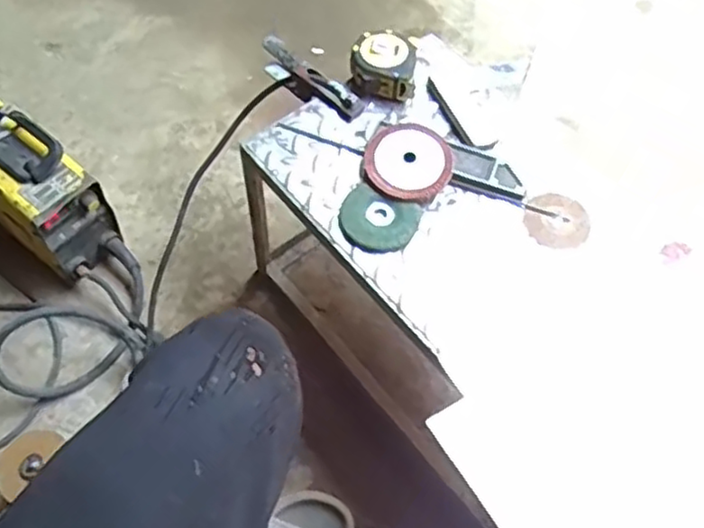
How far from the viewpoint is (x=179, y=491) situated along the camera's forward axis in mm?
413

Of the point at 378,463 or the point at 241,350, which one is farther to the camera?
the point at 378,463

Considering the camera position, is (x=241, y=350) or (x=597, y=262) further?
(x=597, y=262)

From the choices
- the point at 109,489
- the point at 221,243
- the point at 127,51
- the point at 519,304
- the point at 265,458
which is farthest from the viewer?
the point at 127,51

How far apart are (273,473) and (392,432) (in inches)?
19.56

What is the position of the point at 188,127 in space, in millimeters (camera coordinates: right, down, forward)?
(-279, -233, 1203)

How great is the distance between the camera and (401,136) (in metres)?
0.791

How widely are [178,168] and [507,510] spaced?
80.0cm

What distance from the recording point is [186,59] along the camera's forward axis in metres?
1.310

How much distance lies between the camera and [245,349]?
467mm

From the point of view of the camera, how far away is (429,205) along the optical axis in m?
0.774

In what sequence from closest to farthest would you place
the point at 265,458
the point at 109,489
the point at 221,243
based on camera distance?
1. the point at 109,489
2. the point at 265,458
3. the point at 221,243

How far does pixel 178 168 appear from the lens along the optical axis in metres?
1.181

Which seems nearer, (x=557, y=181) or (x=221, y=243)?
(x=557, y=181)

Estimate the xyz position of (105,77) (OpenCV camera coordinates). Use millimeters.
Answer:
(-449, -340, 1279)

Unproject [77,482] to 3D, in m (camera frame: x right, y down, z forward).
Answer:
(-0.161, 0.129, 0.416)

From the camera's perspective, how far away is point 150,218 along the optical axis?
1124 mm

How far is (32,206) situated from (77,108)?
1.290ft

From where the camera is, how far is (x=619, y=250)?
76.3 cm

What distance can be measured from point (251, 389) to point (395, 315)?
289 millimetres

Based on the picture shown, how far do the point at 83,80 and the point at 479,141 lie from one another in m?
0.796

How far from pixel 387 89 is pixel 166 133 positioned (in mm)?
503

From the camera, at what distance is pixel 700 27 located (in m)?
1.448
